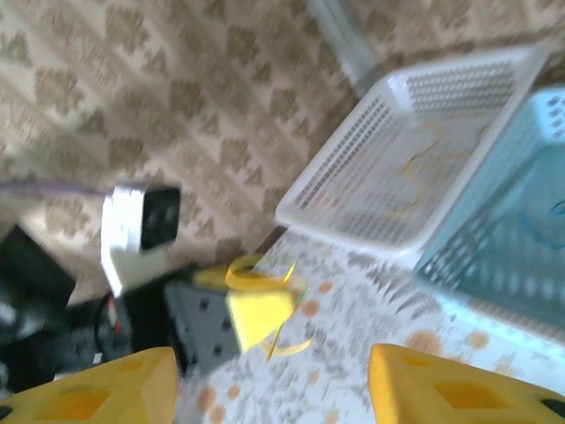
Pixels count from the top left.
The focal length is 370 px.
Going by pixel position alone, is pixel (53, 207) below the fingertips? no
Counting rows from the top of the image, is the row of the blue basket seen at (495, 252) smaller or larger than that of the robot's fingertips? smaller
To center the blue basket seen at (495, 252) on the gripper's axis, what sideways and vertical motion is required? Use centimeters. 26.5 right, 13.6 down
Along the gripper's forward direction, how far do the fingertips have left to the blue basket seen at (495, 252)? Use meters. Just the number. 0.297
